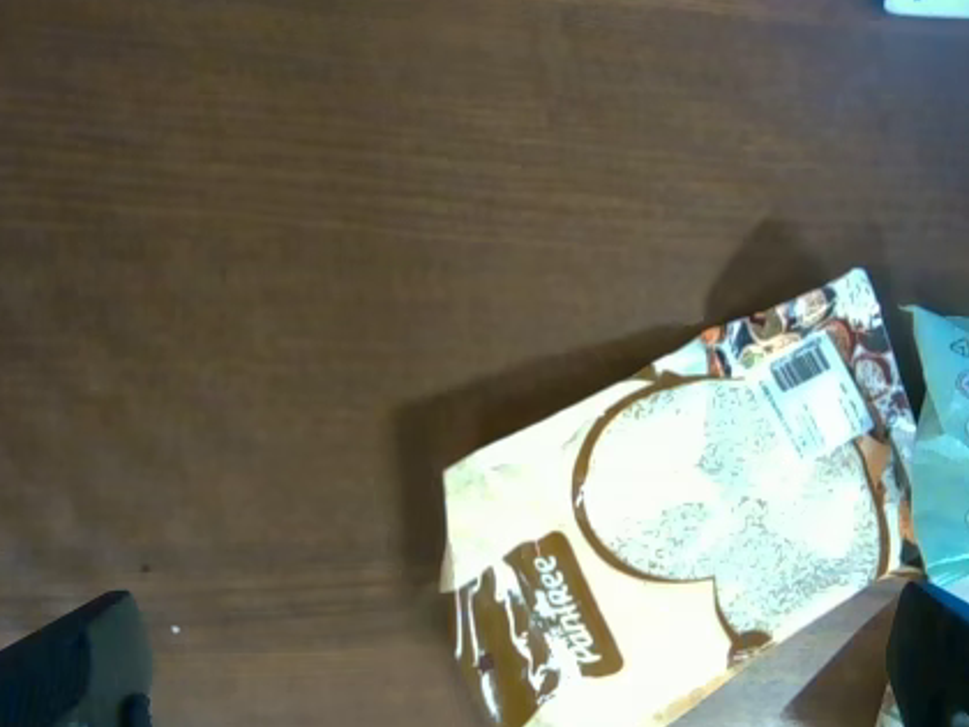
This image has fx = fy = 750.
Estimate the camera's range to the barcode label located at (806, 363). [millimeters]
332 mm

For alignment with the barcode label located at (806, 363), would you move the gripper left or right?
right

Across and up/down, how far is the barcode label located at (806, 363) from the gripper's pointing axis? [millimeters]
right 125 mm, then down 74 mm

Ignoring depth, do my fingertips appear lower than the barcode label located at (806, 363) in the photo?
yes

